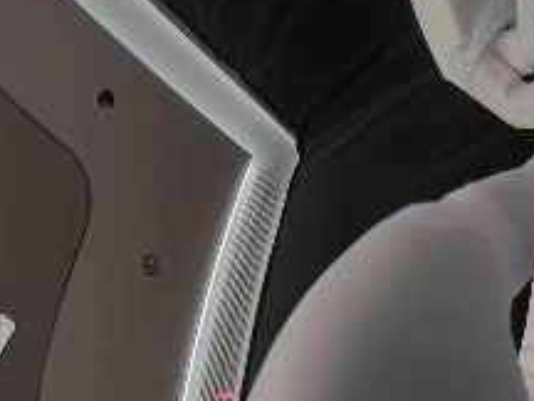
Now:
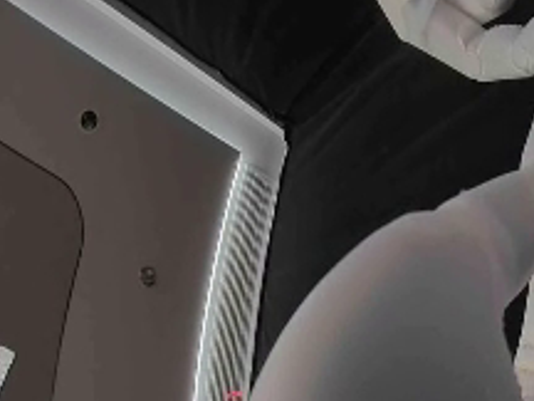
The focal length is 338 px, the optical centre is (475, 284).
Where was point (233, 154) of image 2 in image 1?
[244, 157]
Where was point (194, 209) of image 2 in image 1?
[201, 205]
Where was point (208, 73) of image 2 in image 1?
[227, 72]
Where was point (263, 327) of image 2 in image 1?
[259, 332]
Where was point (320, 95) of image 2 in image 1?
[335, 111]
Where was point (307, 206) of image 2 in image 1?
[314, 220]
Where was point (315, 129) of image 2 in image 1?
[328, 144]
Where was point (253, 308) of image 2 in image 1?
[251, 312]
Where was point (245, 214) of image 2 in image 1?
[252, 217]
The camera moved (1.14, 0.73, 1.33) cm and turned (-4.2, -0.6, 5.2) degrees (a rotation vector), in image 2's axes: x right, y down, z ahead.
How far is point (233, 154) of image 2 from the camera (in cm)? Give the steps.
Same point in image 1: (244, 157)
Lens distortion: too large to triangulate
Depth ≈ 121.7 cm
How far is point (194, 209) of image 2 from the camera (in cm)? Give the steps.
Same point in image 1: (201, 205)
Lens distortion: too large to triangulate
Depth ≈ 105.1 cm
